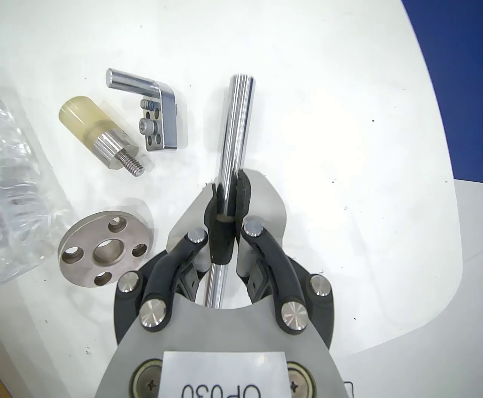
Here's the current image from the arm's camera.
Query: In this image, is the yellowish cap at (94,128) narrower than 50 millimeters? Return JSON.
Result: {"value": true}
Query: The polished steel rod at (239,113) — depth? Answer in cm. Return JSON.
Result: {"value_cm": 10.1}
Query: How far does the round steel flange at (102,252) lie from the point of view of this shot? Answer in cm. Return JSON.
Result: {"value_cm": 12.4}
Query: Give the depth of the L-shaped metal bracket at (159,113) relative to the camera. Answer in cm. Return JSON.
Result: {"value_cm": 11.1}
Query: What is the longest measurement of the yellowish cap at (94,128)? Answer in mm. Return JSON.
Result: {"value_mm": 64}
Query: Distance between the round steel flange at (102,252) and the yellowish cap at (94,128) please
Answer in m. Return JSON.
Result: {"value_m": 0.082}
